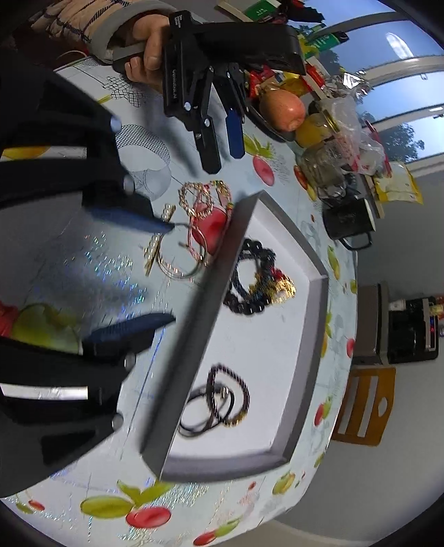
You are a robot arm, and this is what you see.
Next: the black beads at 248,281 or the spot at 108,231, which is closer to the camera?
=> The spot at 108,231.
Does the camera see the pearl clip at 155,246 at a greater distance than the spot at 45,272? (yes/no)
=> Yes.
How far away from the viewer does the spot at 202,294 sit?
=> 185 millimeters.
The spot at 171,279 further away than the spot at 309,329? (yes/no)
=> No.
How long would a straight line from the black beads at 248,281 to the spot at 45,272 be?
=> 194 millimeters.
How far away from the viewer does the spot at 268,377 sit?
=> 225 millimeters.
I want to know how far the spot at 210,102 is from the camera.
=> 251 millimeters.
